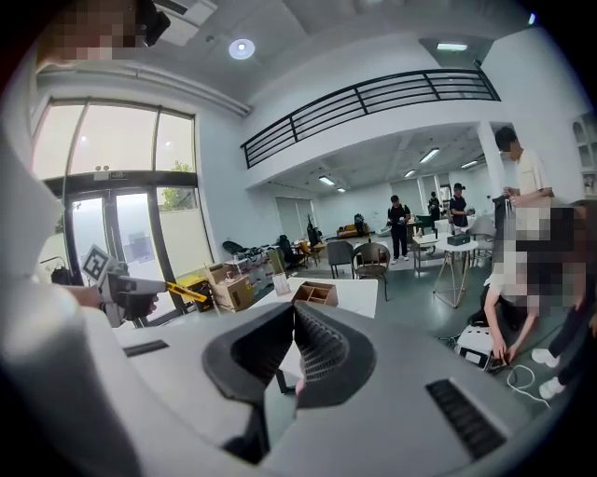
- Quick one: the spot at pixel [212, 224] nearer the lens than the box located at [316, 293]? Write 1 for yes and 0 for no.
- 0
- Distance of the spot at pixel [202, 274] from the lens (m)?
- 2.559 meters.
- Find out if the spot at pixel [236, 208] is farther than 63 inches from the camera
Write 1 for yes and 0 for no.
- 1
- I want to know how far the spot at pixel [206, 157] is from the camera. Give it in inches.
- 103.8 inches.
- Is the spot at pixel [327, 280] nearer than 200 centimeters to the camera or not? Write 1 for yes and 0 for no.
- 1
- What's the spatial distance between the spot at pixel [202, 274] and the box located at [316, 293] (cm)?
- 281.5 centimeters.
